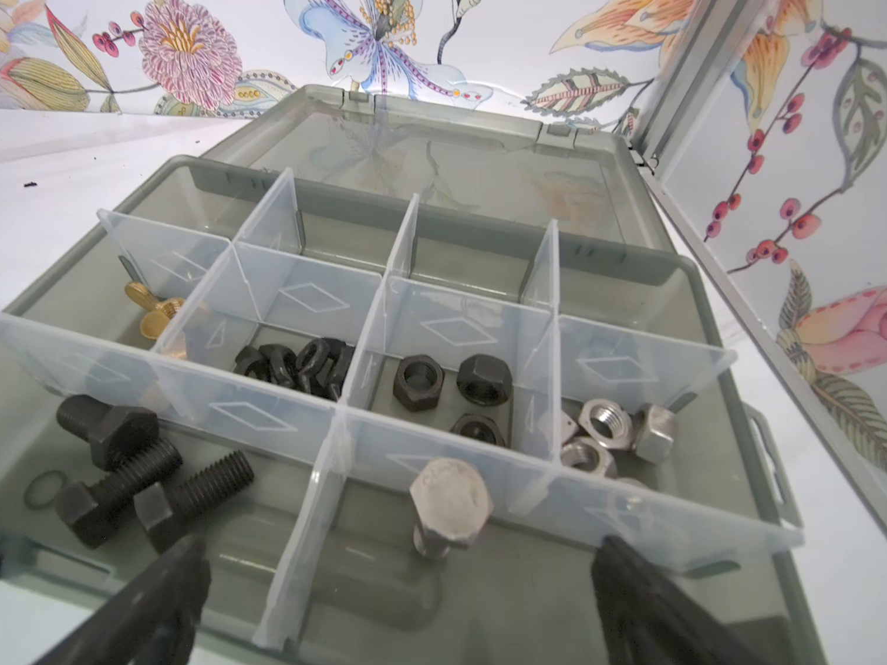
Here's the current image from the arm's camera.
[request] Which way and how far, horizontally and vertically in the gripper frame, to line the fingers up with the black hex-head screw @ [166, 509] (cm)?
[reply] 8.6 cm left; 2.9 cm down
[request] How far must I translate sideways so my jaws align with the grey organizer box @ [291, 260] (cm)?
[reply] 5.0 cm left
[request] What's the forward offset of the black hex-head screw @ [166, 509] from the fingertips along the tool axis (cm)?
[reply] Around 4.0 cm
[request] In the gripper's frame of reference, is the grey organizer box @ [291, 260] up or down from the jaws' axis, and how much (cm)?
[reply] 3.8 cm up
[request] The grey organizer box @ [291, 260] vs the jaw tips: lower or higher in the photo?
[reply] Higher
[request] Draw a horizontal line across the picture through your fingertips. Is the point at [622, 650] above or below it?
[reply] Below
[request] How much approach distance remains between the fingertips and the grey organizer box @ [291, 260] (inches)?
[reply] Around 4.4 in
